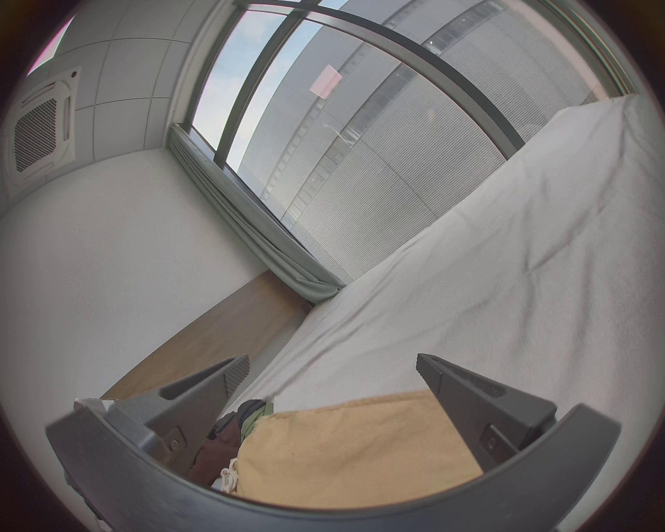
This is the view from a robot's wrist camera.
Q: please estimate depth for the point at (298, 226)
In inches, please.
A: approximately 52.8 in
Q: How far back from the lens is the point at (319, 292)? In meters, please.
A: approximately 1.231 m
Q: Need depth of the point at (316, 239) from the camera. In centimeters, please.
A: approximately 131.9 cm
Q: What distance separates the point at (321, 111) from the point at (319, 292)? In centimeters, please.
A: approximately 119.9 cm
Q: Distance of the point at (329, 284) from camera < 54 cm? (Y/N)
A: N
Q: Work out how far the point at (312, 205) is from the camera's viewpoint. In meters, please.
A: approximately 1.222 m
